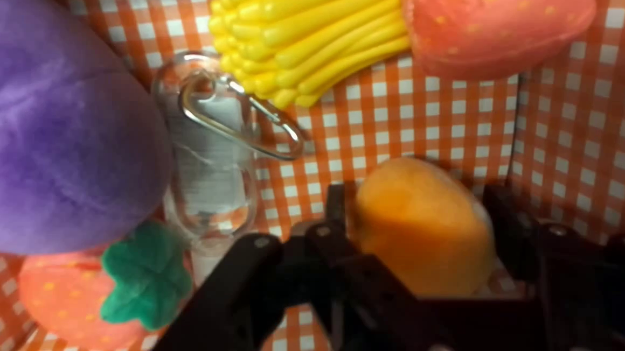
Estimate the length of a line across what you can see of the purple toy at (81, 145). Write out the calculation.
True span ~ 7.7 cm
Edges: (81, 19), (81, 250)
Span in the image = 250 - 19 = 231 px
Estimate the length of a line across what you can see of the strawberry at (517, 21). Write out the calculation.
True span ~ 5.3 cm
Edges: (406, 21), (592, 21)
Span in the image = 592 - 406 = 186 px
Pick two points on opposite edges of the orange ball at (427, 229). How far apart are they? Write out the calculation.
True span ~ 5.7 cm
Edges: (365, 178), (488, 279)
Span in the image = sqrt((488 - 365)**2 + (279 - 178)**2) = 159 px
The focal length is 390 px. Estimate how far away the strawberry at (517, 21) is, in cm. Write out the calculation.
Depth = focal length * true span / span in the image = 390 * 5.3 / 186 = 11.1 cm
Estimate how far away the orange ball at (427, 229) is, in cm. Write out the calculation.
Depth = focal length * true span / span in the image = 390 * 5.7 / 159 = 14.0 cm
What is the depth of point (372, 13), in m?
0.13
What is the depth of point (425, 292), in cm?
13.4
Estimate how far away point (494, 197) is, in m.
0.15
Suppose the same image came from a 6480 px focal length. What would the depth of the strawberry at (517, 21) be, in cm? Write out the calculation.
Depth = focal length * true span / span in the image = 6480 * 5.3 / 186 = 184.6 cm
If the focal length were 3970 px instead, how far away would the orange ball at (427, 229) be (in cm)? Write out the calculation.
Depth = focal length * true span / span in the image = 3970 * 5.7 / 159 = 142.3 cm
